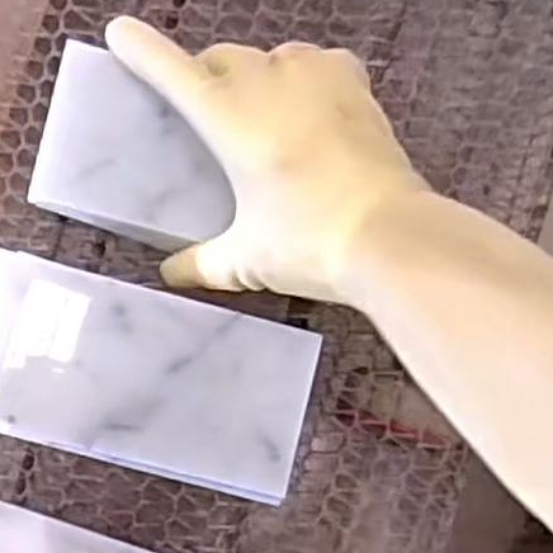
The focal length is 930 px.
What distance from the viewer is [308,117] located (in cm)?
41.0

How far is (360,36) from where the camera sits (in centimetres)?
52.7

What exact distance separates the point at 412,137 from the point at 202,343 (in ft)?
0.607

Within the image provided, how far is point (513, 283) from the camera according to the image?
0.392 metres

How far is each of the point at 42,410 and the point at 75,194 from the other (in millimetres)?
100

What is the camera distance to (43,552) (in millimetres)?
426

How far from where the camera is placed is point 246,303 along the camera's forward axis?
0.505m

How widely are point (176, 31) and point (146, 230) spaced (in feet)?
0.419

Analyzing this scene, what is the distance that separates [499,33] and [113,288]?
0.283 metres

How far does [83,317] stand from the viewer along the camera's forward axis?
16.34 inches

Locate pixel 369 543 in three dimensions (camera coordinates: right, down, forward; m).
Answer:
(0.050, 0.144, 0.504)

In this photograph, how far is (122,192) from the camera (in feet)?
1.420

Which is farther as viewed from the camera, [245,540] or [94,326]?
[245,540]

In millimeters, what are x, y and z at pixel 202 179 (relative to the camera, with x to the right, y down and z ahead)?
(-35, -45, 444)

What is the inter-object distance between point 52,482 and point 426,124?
11.01 inches

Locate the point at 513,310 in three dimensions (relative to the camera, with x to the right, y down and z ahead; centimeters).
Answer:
(9.2, 1.4, 38.8)

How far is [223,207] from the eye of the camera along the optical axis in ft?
1.446

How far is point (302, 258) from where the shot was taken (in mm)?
407

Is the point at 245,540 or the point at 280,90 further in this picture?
the point at 245,540

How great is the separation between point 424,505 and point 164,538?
0.482ft

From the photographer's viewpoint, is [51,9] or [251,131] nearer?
[251,131]
